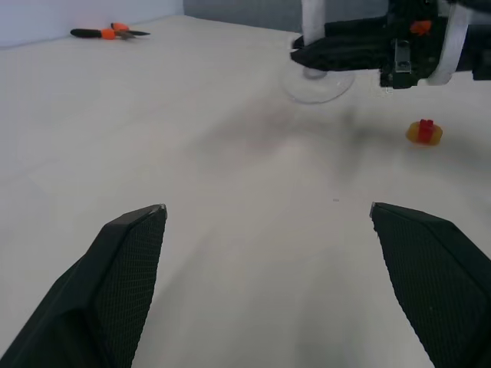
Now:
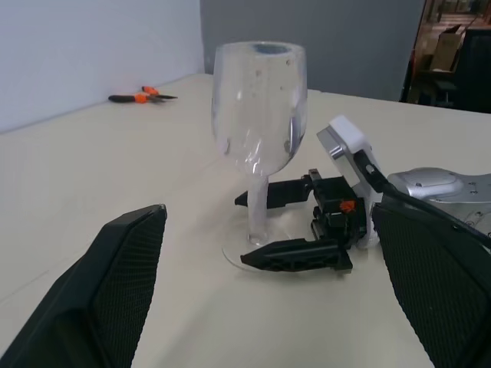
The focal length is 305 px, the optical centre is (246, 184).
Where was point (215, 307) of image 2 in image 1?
[183, 237]
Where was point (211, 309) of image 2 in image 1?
[177, 239]
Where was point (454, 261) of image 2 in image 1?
on the gripper
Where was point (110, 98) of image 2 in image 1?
[72, 32]
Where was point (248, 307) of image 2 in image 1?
[221, 237]
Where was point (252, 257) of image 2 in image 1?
moved
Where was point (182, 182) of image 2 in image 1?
[151, 113]
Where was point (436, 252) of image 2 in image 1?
on the gripper
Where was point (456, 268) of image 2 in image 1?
on the gripper
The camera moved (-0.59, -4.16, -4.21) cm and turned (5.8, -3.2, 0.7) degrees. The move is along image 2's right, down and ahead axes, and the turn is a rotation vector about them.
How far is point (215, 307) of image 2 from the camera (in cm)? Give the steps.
Match in image 1: (183, 237)
Lens distortion: small
Without the rotation = (183, 237) rotated by (-5.8, 3.2, -0.7) degrees = (200, 269)
Disparity in y = 269 - 307 = -38 px
Pixels from centre = 269 - 184 = 85 px
Depth = (focal length · move down - pixels from centre · move ahead) / disparity = (305 · (-4.16) - 85 · (-4.21)) / (-38) = (-1268.8 - (-357.85)) / (-38) = -910.95 / (-38) = 24.0 cm
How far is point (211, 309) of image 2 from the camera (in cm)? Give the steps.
Match in image 1: (177, 239)
Lens distortion: small
Without the rotation = (177, 239) rotated by (-5.8, 3.2, -0.7) degrees = (194, 272)
Disparity in y = 272 - 309 = -37 px
Pixels from centre = 272 - 184 = 88 px
Depth = (focal length · move down - pixels from centre · move ahead) / disparity = (305 · (-4.16) - 88 · (-4.21)) / (-37) = (-1268.8 - (-370.48)) / (-37) = -898.32 / (-37) = 24.3 cm
